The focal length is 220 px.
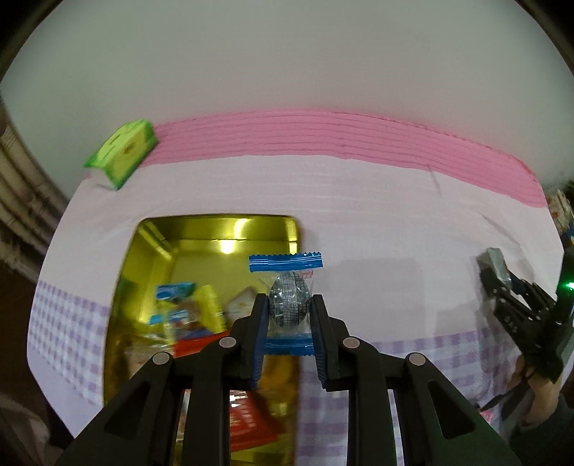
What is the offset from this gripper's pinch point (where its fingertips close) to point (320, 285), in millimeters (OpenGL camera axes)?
(32, -6, -80)

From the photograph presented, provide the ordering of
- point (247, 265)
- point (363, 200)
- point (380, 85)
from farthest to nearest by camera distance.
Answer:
point (380, 85), point (363, 200), point (247, 265)

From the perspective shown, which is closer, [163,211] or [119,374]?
[119,374]

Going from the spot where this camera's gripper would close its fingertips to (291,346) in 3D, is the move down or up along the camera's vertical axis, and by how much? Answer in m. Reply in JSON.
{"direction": "down", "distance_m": 0.024}

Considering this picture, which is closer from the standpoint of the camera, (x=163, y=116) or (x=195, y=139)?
(x=195, y=139)

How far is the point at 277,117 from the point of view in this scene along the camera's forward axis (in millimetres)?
354

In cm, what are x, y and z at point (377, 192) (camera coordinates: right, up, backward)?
(11.6, 6.5, -26.5)

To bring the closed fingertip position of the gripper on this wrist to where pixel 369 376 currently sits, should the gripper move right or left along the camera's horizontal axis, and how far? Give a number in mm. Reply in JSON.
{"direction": "right", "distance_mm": 26}

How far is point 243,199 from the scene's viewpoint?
266 mm

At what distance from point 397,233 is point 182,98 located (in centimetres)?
45.6

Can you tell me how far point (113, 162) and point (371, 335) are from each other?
1.438ft

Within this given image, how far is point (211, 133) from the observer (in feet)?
1.134

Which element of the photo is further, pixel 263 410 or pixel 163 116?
pixel 163 116

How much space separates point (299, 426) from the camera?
0.473ft

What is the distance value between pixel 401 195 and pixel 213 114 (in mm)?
381

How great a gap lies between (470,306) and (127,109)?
71.3cm

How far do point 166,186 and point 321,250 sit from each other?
24.2cm

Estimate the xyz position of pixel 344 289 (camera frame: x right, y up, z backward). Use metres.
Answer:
(0.055, -0.046, -0.207)

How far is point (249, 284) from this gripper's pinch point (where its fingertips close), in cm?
9.0

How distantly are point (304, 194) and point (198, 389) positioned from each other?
0.243 m

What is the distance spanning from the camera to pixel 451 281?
0.202 m

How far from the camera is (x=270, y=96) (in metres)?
0.346

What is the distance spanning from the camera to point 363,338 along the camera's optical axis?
0.182m

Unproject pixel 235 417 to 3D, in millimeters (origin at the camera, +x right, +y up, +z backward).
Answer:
(-41, -136, -129)

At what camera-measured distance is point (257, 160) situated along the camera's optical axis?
11.82 inches

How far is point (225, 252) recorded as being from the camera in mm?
230

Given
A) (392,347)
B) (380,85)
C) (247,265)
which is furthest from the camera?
(380,85)
